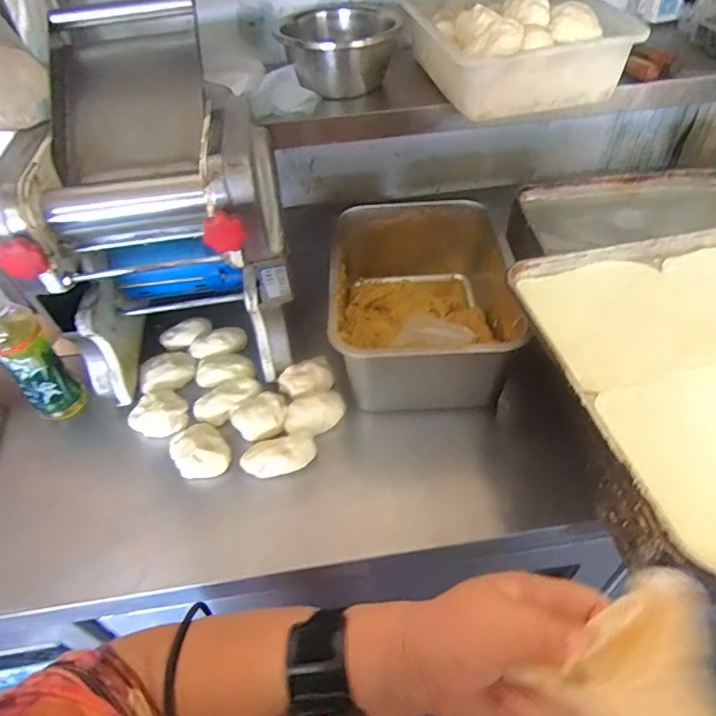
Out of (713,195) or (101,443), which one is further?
(713,195)

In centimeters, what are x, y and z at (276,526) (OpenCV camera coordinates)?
(-10.3, 21.4, 66.5)

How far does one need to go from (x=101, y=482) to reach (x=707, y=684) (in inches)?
28.95

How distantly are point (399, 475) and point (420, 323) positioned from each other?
8.77 inches

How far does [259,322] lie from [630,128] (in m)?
0.99

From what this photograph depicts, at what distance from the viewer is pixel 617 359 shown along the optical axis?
571mm

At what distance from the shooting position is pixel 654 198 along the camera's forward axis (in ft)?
2.82

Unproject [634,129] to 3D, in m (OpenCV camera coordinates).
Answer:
(0.623, -0.516, 1.173)

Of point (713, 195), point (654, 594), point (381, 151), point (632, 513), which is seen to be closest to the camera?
point (654, 594)

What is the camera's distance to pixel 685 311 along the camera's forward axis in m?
0.62

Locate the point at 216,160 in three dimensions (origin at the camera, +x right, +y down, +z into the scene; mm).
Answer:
(-150, -210, 549)

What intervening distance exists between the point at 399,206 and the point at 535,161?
1.698 feet

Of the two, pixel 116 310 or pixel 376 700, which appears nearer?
pixel 376 700

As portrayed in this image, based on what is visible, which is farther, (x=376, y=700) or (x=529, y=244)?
(x=529, y=244)

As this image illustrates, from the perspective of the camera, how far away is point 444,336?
0.64 meters

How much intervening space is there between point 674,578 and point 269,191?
0.53m

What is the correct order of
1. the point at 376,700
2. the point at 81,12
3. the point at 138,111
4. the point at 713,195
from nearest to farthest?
the point at 376,700, the point at 81,12, the point at 138,111, the point at 713,195

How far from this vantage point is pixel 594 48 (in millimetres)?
675

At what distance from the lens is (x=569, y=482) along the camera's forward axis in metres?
0.77

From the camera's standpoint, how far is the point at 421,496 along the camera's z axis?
692 mm

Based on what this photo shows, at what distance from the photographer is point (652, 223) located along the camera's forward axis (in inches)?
33.23

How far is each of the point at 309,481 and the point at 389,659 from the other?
1.369 ft

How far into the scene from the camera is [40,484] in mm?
735
